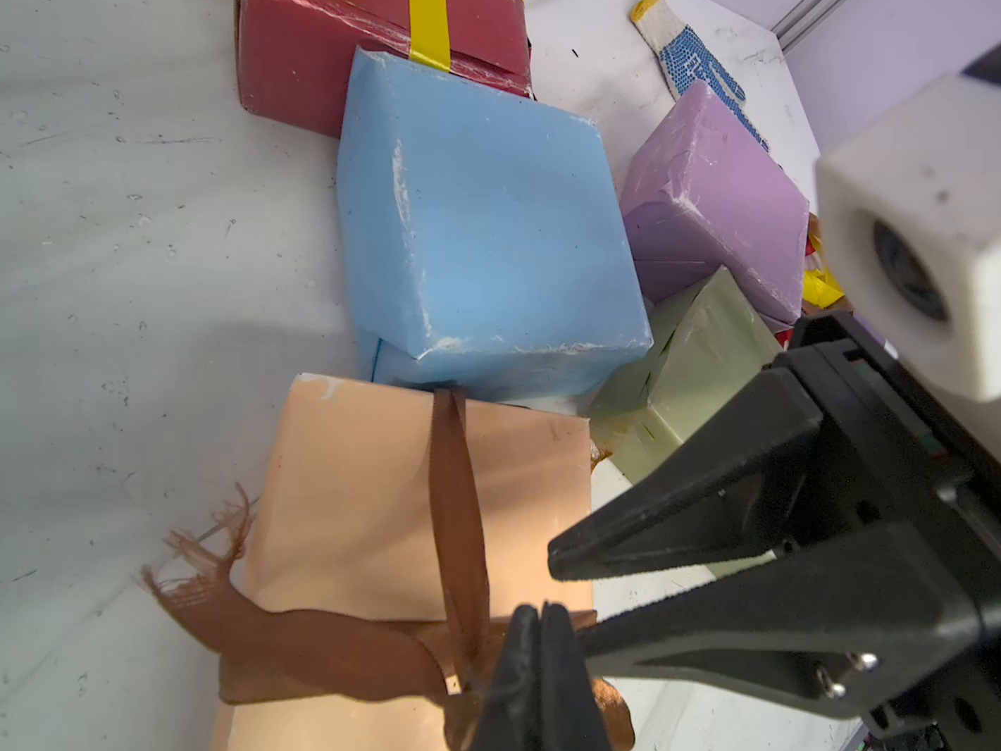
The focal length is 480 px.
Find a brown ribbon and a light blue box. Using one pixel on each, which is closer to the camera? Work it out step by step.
Brown ribbon: pixel (283, 666), depth ~ 13.9 cm
Light blue box: pixel (494, 296), depth ~ 20.1 cm
Comparison: 13.9 < 20.1
Closer: brown ribbon
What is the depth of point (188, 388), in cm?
20.0
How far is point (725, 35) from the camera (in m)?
0.595
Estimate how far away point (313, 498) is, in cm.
15.8
